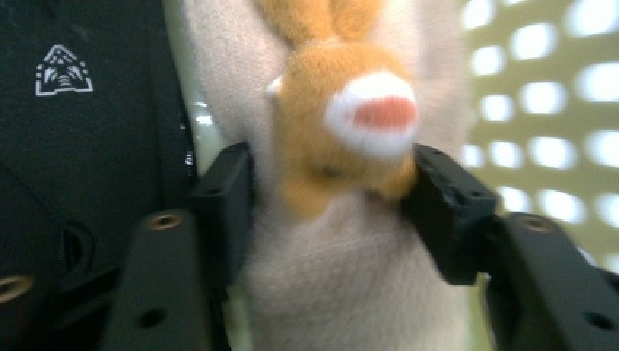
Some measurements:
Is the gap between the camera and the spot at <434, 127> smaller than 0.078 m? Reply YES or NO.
NO.
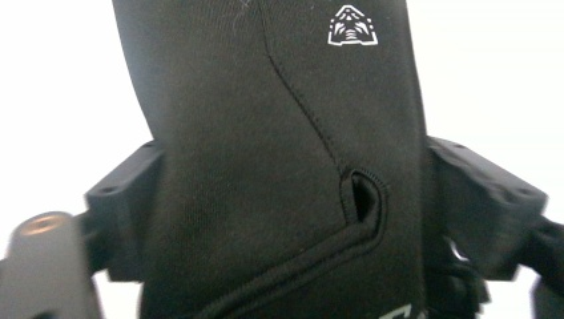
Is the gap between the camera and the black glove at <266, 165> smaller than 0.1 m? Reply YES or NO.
YES.
